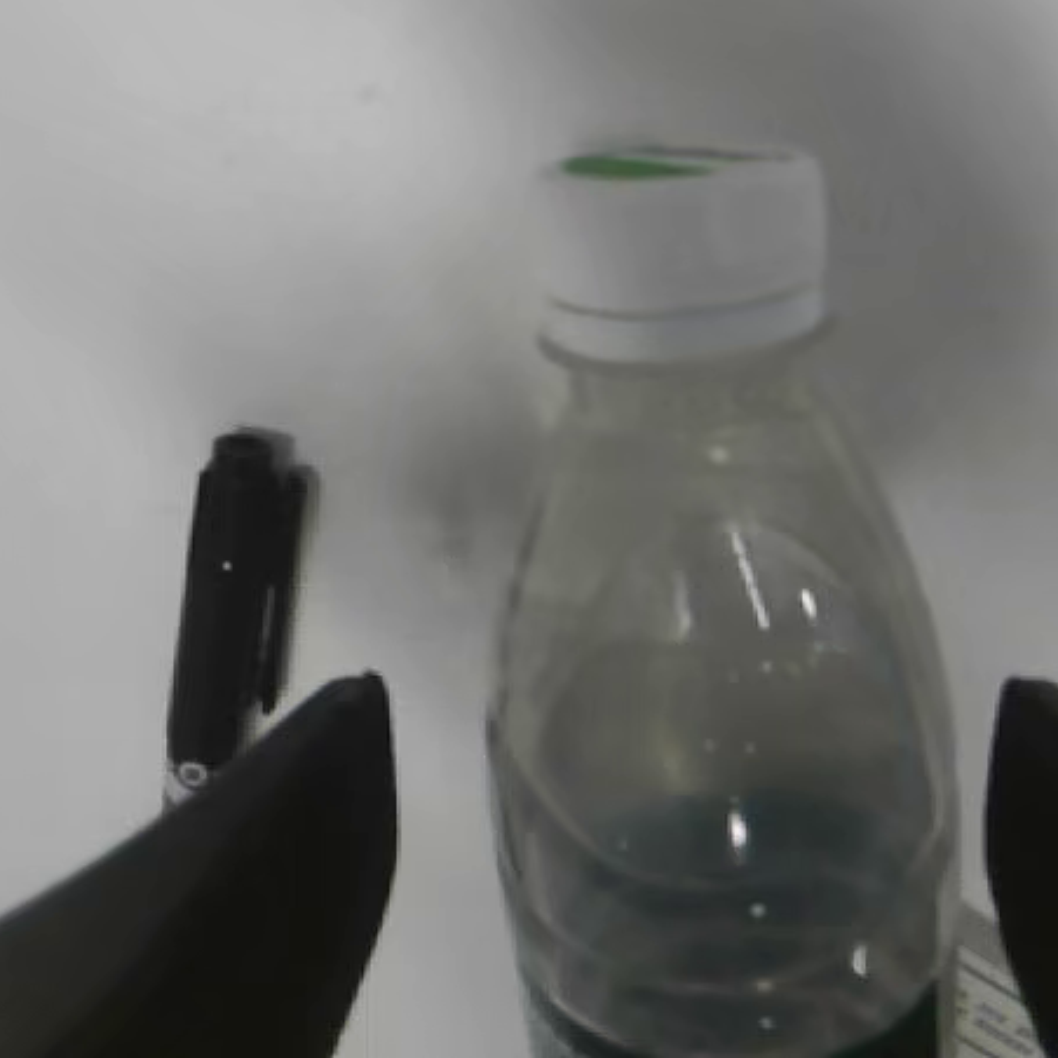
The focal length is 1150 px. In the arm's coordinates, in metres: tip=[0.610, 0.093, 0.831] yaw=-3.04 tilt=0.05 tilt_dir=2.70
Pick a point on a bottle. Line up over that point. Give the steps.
Bottle: pixel (723, 765)
Going straight down, the gripper lands at: (670, 566)
Gap right in the picture ≈ 0.008 m
Gap up in the picture ≈ -0.025 m
Picture right, in the arm's axes = (cos(yaw), sin(yaw)) = (cos(-3.04), sin(-3.04)) = (-0.995, -0.101)
Picture up, in the arm's axes = (-sin(yaw), cos(yaw)) = (0.101, -0.995)
Move = gap right * picture right + gap up * picture up = 0.008 * (-0.995, -0.101) + (-0.025) * (0.101, -0.995) = (-0.010, 0.024) m
New position = tip + move = (0.610, 0.093) + (-0.010, 0.024) = (0.600, 0.117) m
Distance to move = sqrt((-0.010)^2 + 0.024^2) = 0.026 m
Lined up before the move (within 0.02 m)? 0.026 >= 0.02, so no
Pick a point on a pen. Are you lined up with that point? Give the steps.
Pen: pixel (249, 500)
Going straight down, the gripper lands at: (670, 566)
Gap right in the picture ≈ -0.056 m
Gap up in the picture ≈ 0.014 m
Picture right, in the arm's axes = (cos(yaw), sin(yaw)) = (cos(-3.04), sin(-3.04)) = (-0.995, -0.101)
Picture up, in the arm's axes = (-sin(yaw), cos(yaw)) = (0.101, -0.995)
Move = gap right * picture right + gap up * picture up = -0.056 * (-0.995, -0.101) + 0.014 * (0.101, -0.995) = (0.057, -0.008) m
New position = tip + move = (0.610, 0.093) + (0.057, -0.008) = (0.667, 0.085) m
Distance to move = sqrt(0.057^2 + (-0.008)^2) = 0.058 m
Lined up (within 0.02 m)? 0.058 >= 0.02, so no
